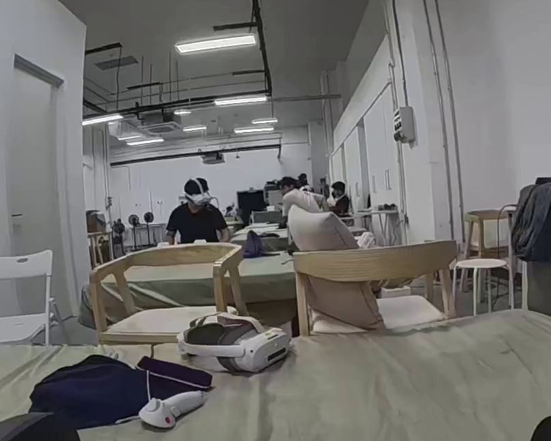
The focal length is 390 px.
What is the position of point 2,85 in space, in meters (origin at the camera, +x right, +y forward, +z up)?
(-2.072, 2.396, 1.025)

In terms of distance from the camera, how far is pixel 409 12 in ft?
11.935

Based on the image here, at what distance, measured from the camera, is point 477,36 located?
3.348m

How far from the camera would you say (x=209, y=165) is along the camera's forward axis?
23.730ft

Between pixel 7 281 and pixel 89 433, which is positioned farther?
pixel 7 281

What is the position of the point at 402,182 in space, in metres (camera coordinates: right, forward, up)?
(1.537, 4.548, 0.471)

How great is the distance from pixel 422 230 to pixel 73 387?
389.3 cm

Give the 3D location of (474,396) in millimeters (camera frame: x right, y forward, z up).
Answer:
(355, 595, -318)

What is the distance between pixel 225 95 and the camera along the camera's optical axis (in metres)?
7.809

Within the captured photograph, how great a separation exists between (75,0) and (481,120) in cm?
680.4

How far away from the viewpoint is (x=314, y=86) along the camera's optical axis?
25.593 feet

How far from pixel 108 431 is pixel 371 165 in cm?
576.0

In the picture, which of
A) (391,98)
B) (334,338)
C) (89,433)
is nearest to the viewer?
(89,433)

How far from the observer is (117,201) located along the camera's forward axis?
281.91 inches

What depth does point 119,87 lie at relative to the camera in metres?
7.893

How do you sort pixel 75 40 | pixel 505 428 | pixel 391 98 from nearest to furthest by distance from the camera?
pixel 505 428
pixel 75 40
pixel 391 98

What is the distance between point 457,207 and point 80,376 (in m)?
3.663

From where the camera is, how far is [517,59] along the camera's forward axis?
2735 mm

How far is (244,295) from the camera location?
82.25 inches

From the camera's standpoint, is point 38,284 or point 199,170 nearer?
point 38,284

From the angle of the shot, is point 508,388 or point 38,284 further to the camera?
point 38,284

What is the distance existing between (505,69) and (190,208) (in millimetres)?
3153

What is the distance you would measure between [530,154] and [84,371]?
337.2 cm
